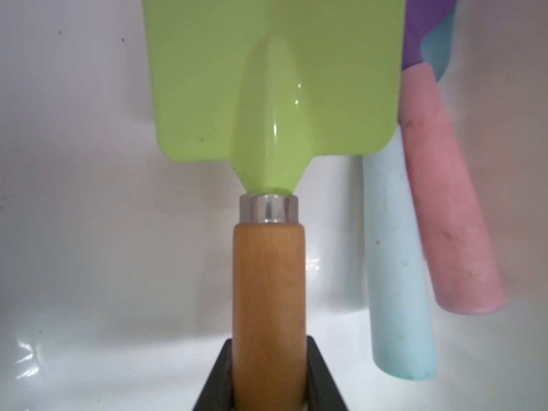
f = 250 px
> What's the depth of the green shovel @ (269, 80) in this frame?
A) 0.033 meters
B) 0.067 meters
B
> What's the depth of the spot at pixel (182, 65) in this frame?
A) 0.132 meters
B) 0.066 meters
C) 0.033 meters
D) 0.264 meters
B
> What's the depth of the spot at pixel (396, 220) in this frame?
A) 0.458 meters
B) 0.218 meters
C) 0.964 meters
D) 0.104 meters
D
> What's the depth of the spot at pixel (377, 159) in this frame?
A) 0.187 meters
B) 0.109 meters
B
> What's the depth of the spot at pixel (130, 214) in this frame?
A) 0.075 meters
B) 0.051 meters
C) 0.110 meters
C
